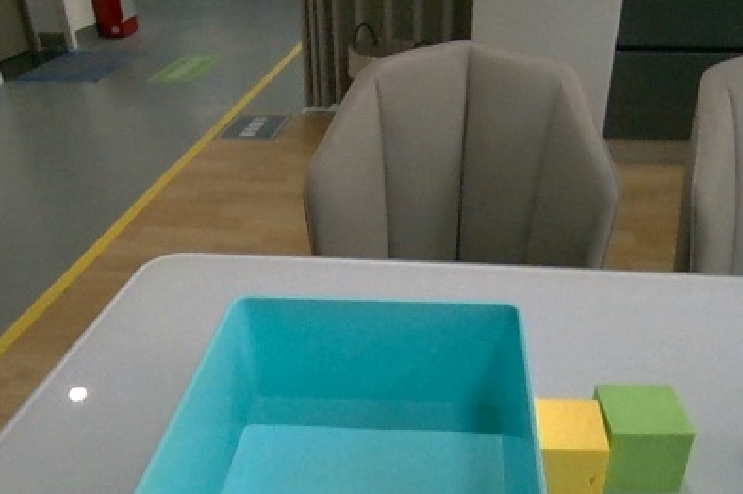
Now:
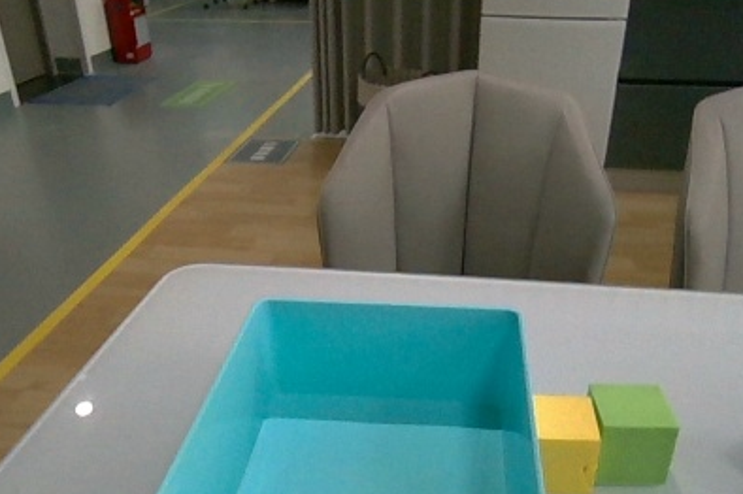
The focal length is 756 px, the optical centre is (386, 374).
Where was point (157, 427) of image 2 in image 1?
[130, 435]
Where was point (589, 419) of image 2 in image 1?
[596, 426]
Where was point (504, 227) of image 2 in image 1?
[501, 208]
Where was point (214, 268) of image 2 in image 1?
[194, 257]
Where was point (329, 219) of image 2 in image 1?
[316, 202]
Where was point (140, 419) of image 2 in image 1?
[112, 427]
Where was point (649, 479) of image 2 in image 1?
[662, 488]
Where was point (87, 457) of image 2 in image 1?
[54, 471]
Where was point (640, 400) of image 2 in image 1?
[651, 403]
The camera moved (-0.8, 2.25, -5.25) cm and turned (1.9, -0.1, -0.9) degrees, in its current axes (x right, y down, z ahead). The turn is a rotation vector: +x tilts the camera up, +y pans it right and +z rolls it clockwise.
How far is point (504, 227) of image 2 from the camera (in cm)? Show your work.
In image 1: (501, 208)
Lens distortion: small
Without the rotation = (501, 208) rotated by (-1.9, 0.1, 0.9) degrees = (504, 236)
Disparity in y = 236 − 227 = 9 px, too small to triangulate
Depth ≈ 104.2 cm
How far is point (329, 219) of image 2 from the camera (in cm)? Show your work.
In image 1: (316, 202)
Lens distortion: small
Without the rotation = (316, 202) rotated by (-1.9, 0.1, 0.9) degrees = (320, 227)
Disparity in x = 320 − 329 = -9 px, too small to triangulate
Depth ≈ 100.9 cm
